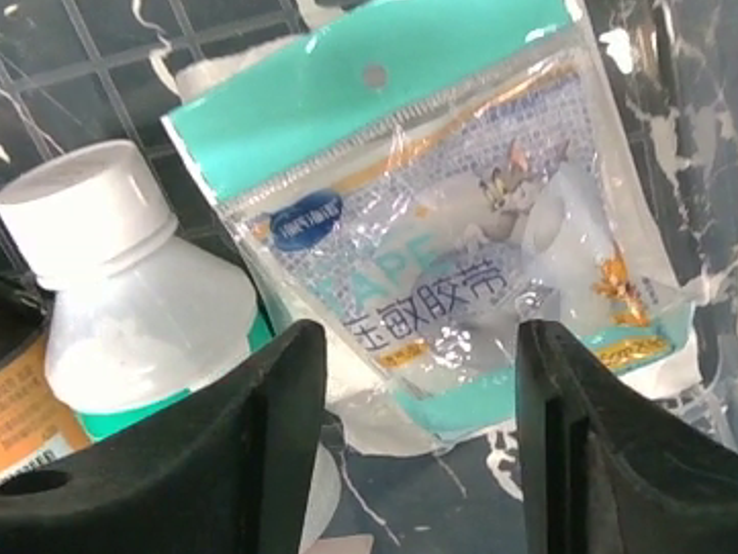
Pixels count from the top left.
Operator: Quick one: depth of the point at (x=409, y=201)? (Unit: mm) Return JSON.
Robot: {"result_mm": 159}
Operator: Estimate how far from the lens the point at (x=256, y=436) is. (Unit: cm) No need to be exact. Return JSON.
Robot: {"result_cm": 10}
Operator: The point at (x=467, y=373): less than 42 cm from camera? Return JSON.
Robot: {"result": true}
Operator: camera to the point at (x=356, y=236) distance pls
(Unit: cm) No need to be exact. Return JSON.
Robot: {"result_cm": 16}
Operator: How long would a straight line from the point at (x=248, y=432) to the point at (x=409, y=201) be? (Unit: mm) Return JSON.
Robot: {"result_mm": 72}
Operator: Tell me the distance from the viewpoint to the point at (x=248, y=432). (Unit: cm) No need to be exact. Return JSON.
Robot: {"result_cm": 10}
